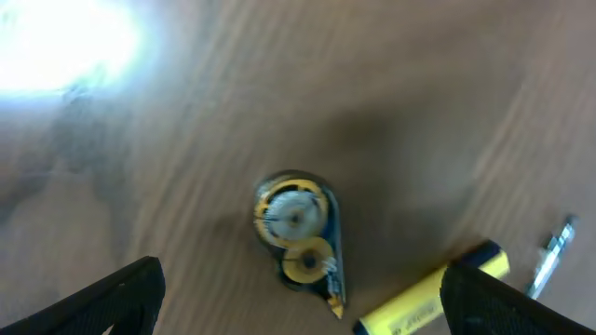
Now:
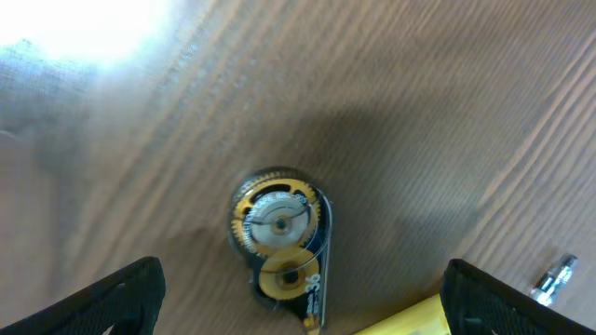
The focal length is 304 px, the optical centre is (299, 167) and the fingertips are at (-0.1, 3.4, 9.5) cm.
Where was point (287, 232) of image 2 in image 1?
[301, 224]
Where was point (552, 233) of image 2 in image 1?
[550, 195]
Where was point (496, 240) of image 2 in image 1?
[496, 210]
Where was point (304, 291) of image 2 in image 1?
[324, 274]
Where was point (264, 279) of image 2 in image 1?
[288, 266]
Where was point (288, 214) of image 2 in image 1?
[300, 209]
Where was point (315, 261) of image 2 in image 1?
[328, 246]
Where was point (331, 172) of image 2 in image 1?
[333, 168]
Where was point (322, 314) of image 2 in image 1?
[342, 292]
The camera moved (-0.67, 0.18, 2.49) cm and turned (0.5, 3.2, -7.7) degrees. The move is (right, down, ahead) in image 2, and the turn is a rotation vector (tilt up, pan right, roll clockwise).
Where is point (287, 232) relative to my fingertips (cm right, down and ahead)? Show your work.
Match in image 1: (301, 224)
Lens distortion: small
With the camera's turn undone = (301, 224) rotated by (-0.5, -3.2, 7.7) degrees = (276, 225)
Parallax in x = 276 - 287 = -11 px
Pixels from centre = 276 - 299 = -23 px
Depth = (focal length * move right - pixels from centre * move ahead) / parallax = (304 * (-0.67) - (-23) * 2.49) / (-11) = (-203.68 - (-57.27)) / (-11) = -146.41 / (-11) = 13.3 cm
Right of the camera = (x - centre x) * depth / focal length = (287 - 299) * 13.3 / 304 = -0.5 cm
Down from the camera = (y - centre y) * depth / focal length = (232 - 167) * 13.3 / 304 = 2.8 cm
From the fingertips = (right, down, depth) - fingertips = (-0.5, 2.8, 13.3) - (-0.1, 3.4, 9.5) = (-0.4, -0.6, 3.8) cm
If I closed now, would that point be between the fingertips? no
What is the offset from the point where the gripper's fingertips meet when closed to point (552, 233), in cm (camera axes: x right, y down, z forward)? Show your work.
Match in image 1: (550, 195)
Lens distortion: small
With the camera's turn undone = (550, 195) rotated by (-0.5, -3.2, 7.7) degrees = (517, 227)
Parallax in x = 517 - 552 = -35 px
Pixels from centre = 517 - 299 = 218 px
Depth = (focal length * move right - pixels from centre * move ahead) / parallax = (304 * (-0.67) - 218 * 2.49) / (-35) = (-203.68 - 542.82) / (-35) = -746.5 / (-35) = 21.3 cm
Right of the camera ≈ 18.0 cm
Down from the camera ≈ 4.7 cm
From the fingertips = (right, down, depth) - fingertips = (18.0, 4.7, 21.3) - (-0.1, 3.4, 9.5) = (18.1, 1.3, 11.8) cm
If I closed now, would that point be between the fingertips? no
